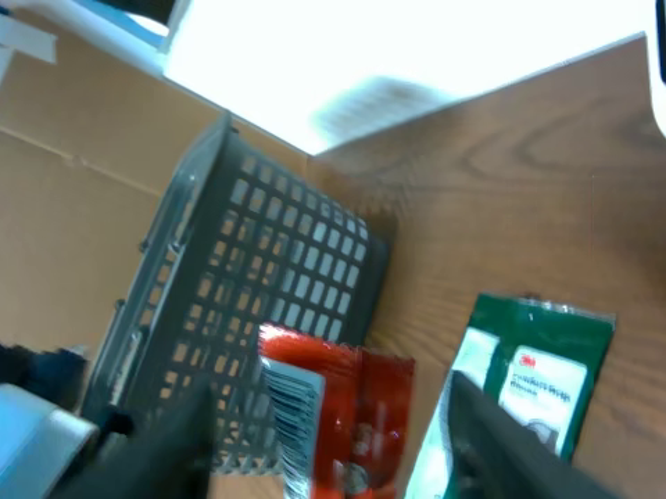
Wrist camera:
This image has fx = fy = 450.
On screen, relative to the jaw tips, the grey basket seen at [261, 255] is higher.
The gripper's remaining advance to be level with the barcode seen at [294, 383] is 0.013 meters.
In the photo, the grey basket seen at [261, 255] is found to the left of the gripper.
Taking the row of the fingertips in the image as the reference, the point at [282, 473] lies below it.
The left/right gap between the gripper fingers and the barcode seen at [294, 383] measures 0.007 meters left.
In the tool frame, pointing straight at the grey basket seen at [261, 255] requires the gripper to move down.
